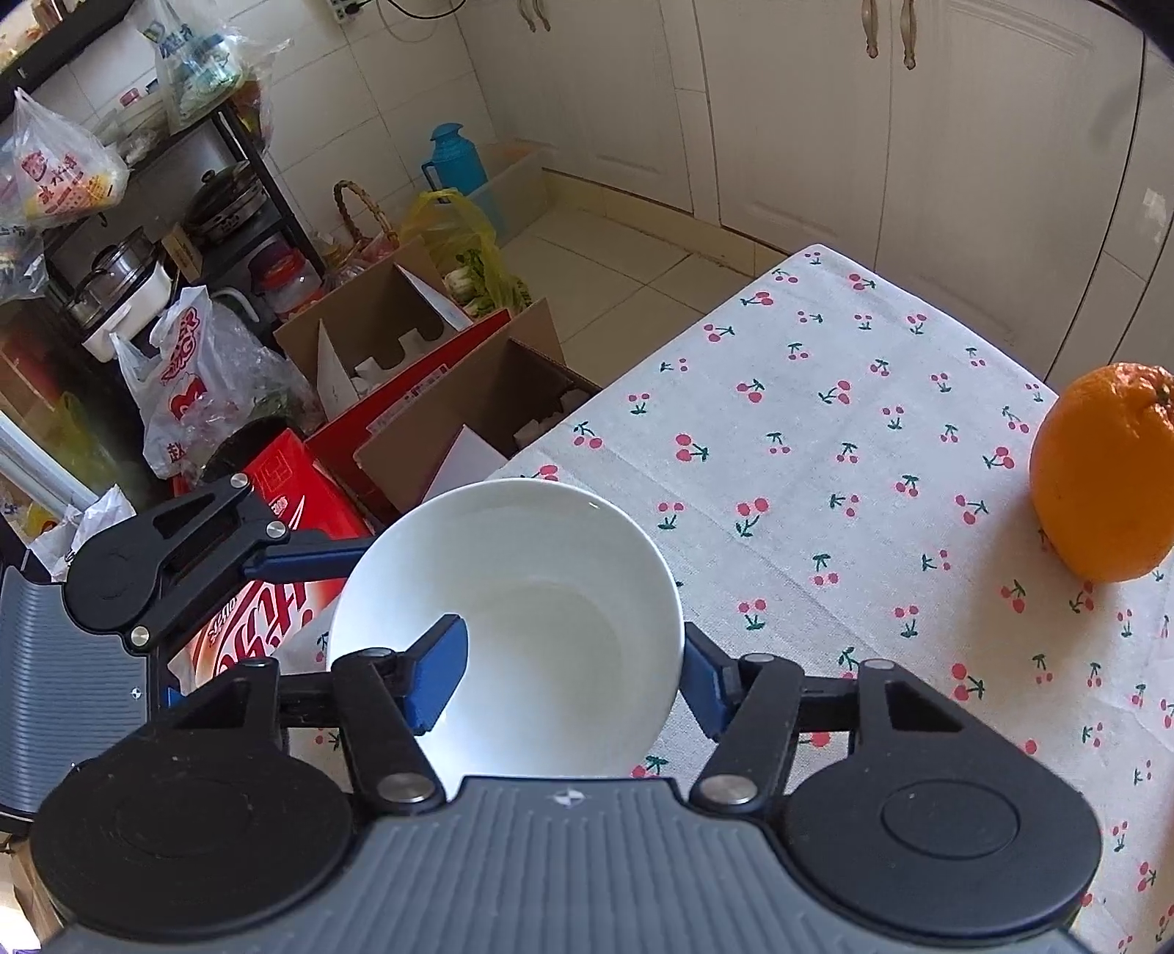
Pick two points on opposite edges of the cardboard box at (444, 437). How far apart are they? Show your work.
True size ≈ 29.3 cm
Opposite edges: (379, 487), (561, 350)
Size in the image = √((561 - 379)² + (487 - 350)²) = 228 px
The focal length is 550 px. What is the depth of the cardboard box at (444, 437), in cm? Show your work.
Distance from the camera = focal length · true size / size in the image = 550 · 29.3 / 228 = 70.7 cm
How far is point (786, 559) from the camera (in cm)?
20.0
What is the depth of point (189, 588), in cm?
15.0
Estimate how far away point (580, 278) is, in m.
1.252
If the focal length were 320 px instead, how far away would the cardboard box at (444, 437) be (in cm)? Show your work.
Distance from the camera = focal length · true size / size in the image = 320 · 29.3 / 228 = 41.1 cm
